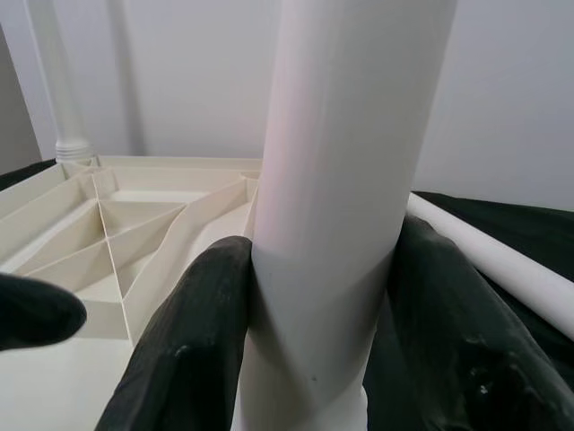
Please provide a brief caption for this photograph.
Dark gripper holding a white cylinder
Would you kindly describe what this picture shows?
Dark gripper fingers hold a thick white cylinder in front of a ribbed off-white panel with an upright white post, while another white cylinder lies on a dark surface to the right.
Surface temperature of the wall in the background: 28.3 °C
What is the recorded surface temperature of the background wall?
The recorded surface temperature of the background wall is 28.3 °C.
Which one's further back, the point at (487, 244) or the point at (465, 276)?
the point at (487, 244)
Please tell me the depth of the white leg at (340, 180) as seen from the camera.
The depth is 6.7 cm.
